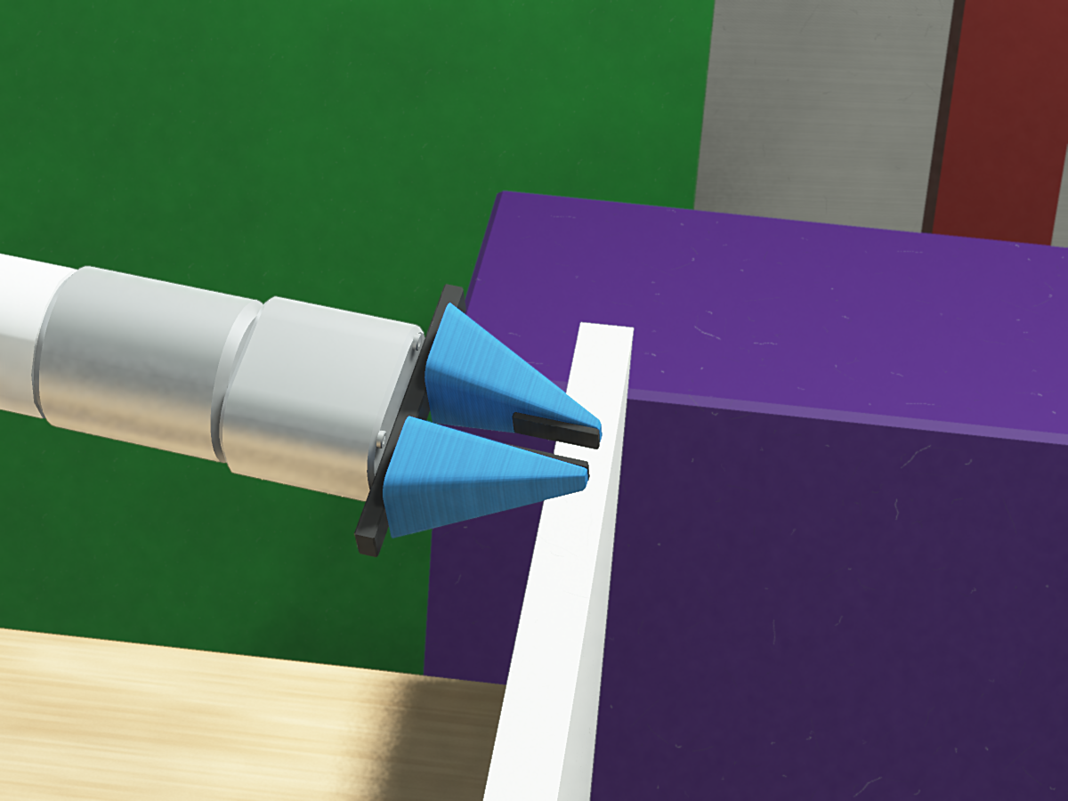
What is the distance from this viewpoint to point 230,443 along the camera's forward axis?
0.783 m

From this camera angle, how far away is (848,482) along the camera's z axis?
1416 millimetres

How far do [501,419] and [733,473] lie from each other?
638mm

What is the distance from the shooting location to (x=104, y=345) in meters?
0.788

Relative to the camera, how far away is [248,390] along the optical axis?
78.0 centimetres

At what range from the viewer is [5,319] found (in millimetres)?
796

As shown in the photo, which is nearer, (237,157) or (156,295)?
(156,295)

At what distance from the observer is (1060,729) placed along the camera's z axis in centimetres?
146.8

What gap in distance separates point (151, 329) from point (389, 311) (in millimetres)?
1067

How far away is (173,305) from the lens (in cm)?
79.2

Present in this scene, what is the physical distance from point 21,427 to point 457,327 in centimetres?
117.8

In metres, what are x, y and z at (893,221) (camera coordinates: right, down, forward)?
(0.431, -0.215, 3.296)

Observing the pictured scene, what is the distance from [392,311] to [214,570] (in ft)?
0.807

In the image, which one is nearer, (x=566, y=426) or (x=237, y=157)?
(x=566, y=426)

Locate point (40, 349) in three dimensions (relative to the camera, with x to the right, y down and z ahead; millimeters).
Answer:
(-142, -15, 792)

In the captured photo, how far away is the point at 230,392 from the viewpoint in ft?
2.561

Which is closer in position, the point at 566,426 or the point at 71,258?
the point at 566,426

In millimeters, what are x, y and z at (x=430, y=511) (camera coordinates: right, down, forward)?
(-29, 31, 777)

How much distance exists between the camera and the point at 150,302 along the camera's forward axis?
793 mm

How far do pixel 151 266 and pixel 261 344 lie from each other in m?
1.085

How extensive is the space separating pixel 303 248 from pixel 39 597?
347mm
